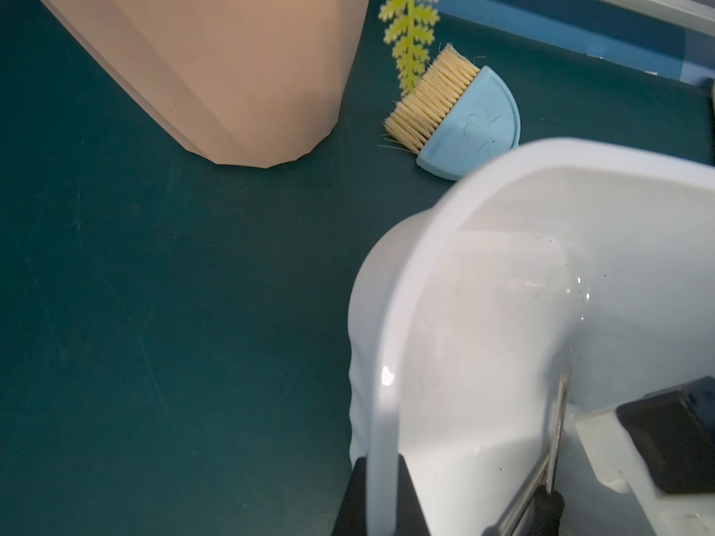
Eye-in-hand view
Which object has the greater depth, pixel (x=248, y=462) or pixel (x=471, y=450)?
pixel (x=248, y=462)
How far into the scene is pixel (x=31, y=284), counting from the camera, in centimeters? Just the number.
20.6
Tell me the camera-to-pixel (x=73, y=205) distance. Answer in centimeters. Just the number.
22.1
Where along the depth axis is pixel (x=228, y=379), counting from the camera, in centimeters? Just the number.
19.7
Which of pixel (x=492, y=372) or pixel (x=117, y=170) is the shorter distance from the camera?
pixel (x=492, y=372)
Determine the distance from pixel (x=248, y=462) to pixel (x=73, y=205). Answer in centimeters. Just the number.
20.0
